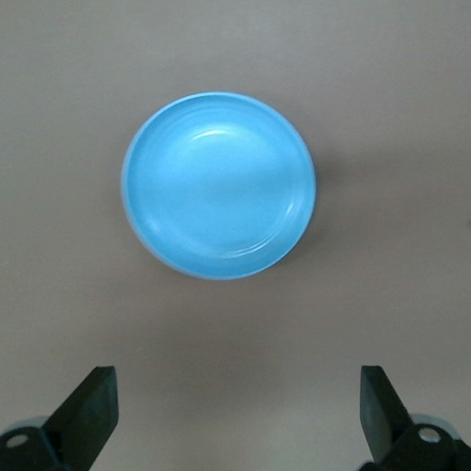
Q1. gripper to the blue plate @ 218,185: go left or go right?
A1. Aligning the TCP with the blue plate @ 218,185 requires a shift to the left.

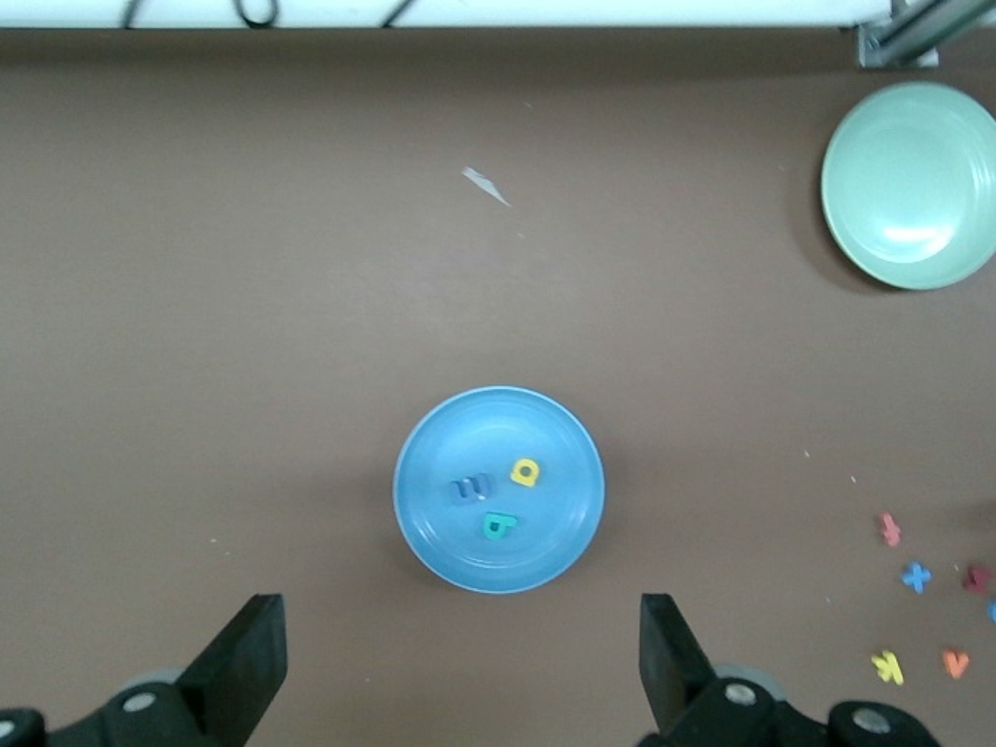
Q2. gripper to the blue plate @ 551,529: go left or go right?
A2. Aligning the TCP with the blue plate @ 551,529 requires a shift to the right.

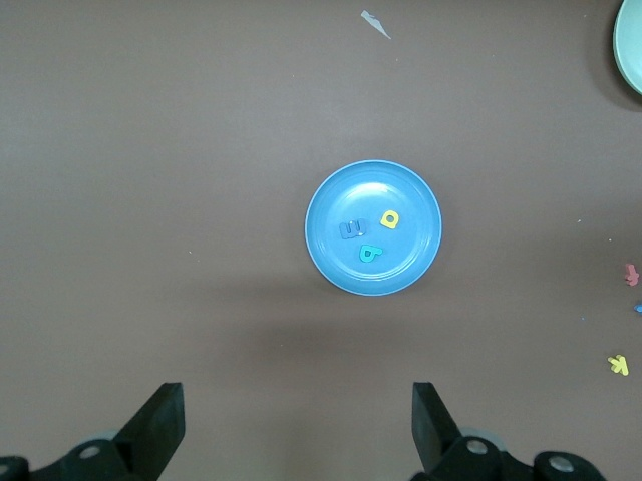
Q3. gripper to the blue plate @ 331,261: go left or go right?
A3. Aligning the TCP with the blue plate @ 331,261 requires a shift to the right.

